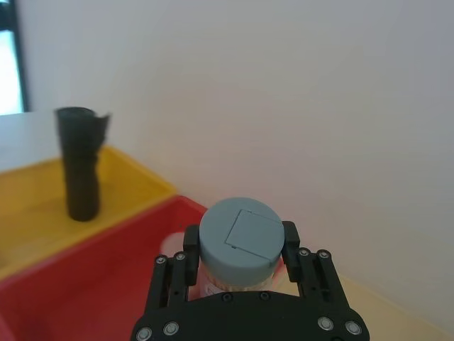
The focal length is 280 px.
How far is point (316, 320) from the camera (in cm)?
10.3
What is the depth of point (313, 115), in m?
0.31
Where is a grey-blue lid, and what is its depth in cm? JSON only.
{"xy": [242, 231], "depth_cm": 15.8}
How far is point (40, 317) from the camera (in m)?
0.27
